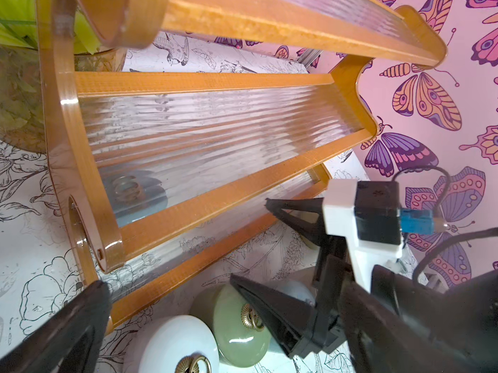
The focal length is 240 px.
Along where the gripper points, the separation between its tips and the white canister at (175,345) is 2.2 inches.
Aligning the fingers with the white canister at (175,345), as seen in the wrist camera, takes a vertical move of 5.6 inches down.
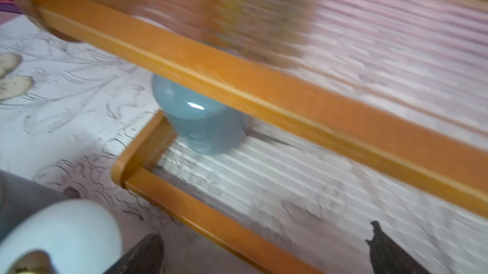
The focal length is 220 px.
Along where the gripper points, the separation between its tips and the cream glove is 8.0 inches.
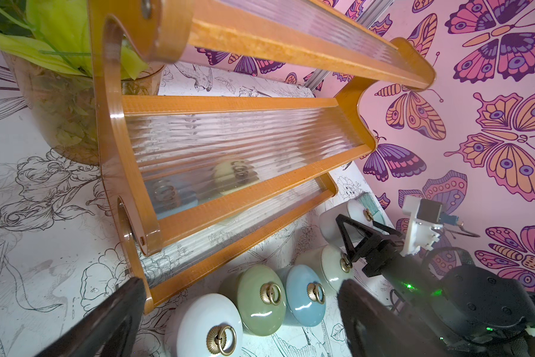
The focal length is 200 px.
Along where the gripper points, the separation between its tips and the white canister at (203,330) is 2.2 inches.
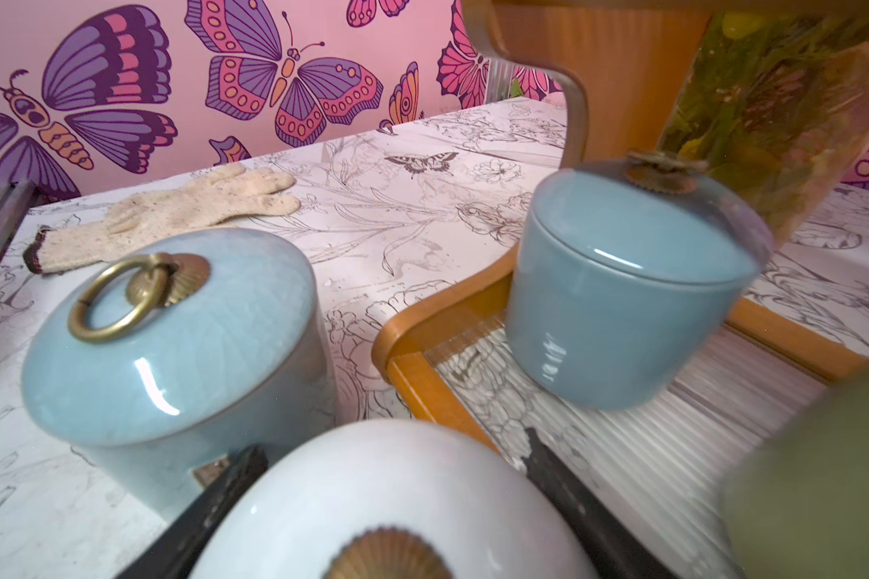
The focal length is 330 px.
Along where the gripper points, the separation between its tips and the cream glove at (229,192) is 10.7 inches.
